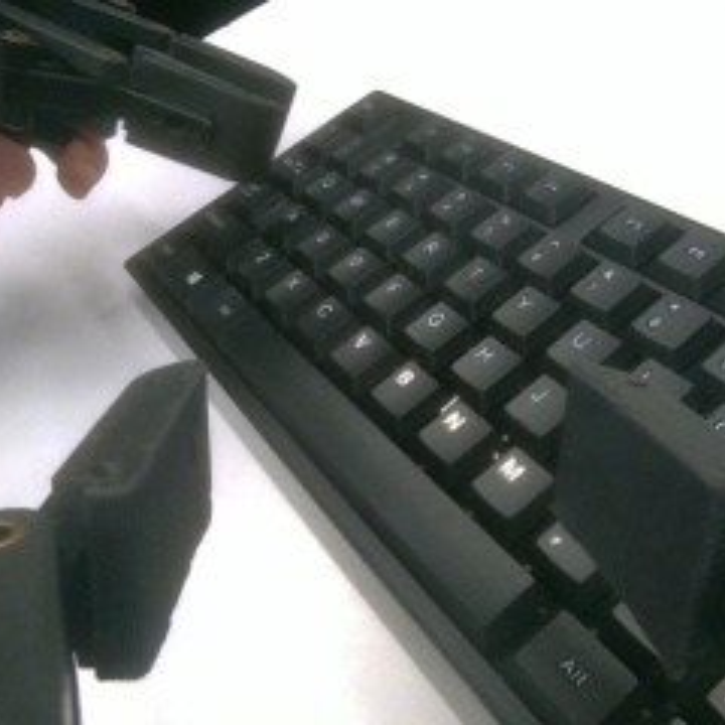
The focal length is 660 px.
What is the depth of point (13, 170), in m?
0.202
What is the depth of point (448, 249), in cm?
19.6
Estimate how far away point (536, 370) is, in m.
0.167
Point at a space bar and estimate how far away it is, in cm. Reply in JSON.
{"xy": [469, 575], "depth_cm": 13.6}
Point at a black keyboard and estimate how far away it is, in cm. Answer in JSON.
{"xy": [394, 288], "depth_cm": 19.3}
